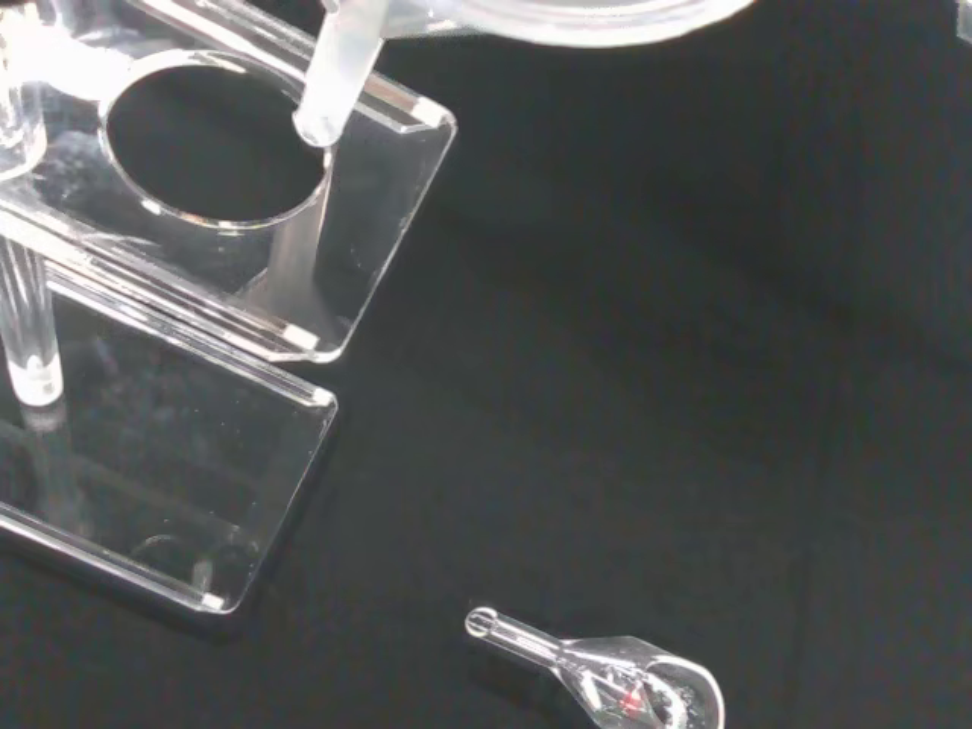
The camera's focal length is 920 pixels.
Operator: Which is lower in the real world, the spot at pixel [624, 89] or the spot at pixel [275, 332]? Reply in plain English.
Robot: The spot at pixel [624, 89] is lower.
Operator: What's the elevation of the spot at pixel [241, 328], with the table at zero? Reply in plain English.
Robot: Its height is 18.1 centimeters.
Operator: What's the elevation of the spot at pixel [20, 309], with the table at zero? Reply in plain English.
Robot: Its height is 6.7 centimeters.
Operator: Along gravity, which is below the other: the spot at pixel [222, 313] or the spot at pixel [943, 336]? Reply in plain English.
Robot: It's the spot at pixel [943, 336].
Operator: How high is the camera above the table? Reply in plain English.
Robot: The camera is at 34.7 centimeters.
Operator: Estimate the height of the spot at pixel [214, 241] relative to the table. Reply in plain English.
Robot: It's 18.5 centimeters up.
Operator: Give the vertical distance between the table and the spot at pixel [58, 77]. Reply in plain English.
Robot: It's 18.4 centimeters up.
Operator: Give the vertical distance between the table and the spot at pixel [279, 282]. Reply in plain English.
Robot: Its height is 18.5 centimeters.
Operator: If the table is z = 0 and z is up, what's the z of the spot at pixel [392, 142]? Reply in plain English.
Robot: Its height is 18.5 centimeters.
